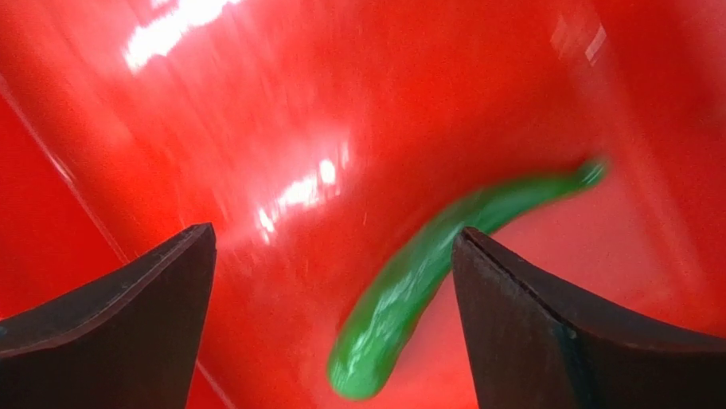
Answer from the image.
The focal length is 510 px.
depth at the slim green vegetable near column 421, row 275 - 23.0 centimeters
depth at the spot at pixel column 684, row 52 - 20.9 centimeters
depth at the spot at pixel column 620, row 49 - 21.1 centimeters
